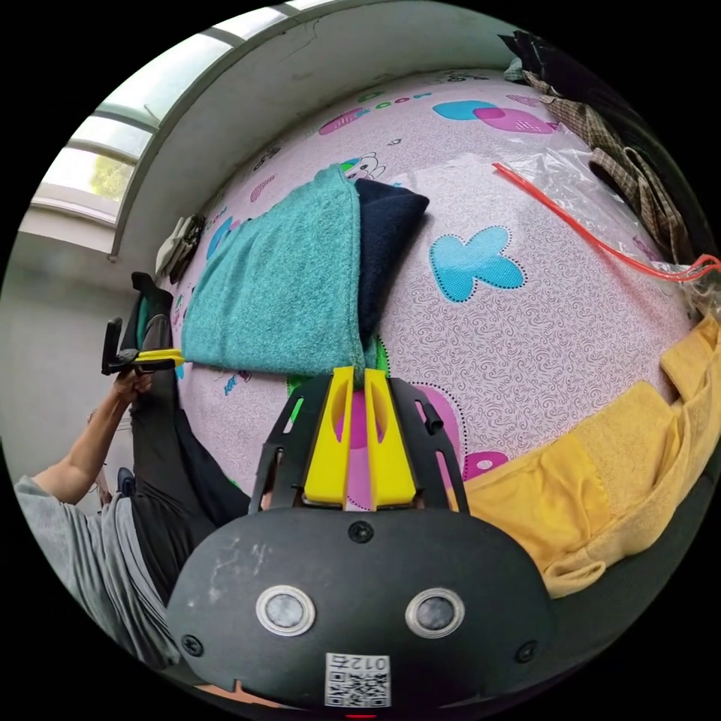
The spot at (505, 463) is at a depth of 152 mm.
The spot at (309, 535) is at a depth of 42 mm.
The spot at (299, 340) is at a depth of 228 mm.
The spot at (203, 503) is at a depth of 312 mm.
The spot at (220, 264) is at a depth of 378 mm.
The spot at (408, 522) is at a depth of 46 mm.
